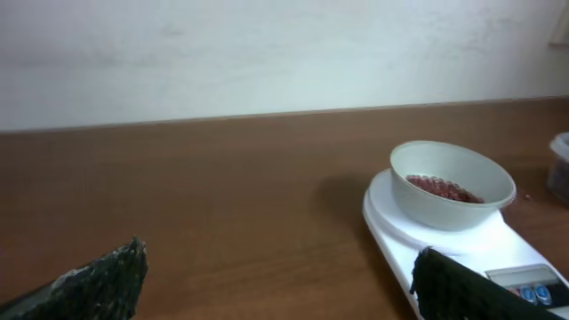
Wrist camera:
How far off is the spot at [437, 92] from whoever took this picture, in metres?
0.703
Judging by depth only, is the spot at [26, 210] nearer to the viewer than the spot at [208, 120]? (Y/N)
Y
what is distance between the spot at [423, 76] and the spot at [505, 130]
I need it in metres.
0.205
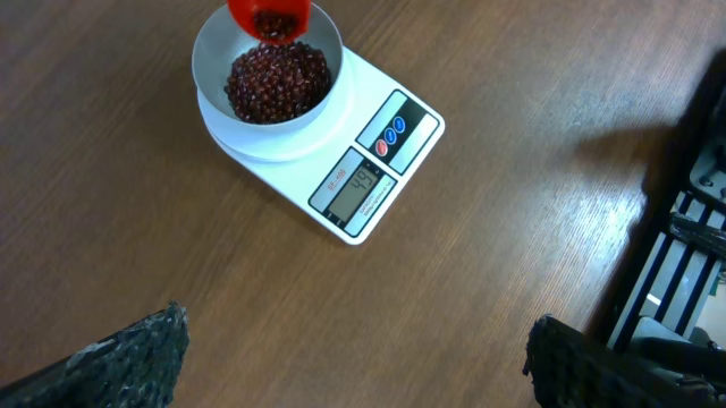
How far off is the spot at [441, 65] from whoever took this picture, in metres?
0.389
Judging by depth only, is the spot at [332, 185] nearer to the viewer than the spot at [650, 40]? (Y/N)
Y
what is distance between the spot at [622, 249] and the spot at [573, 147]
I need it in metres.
0.110
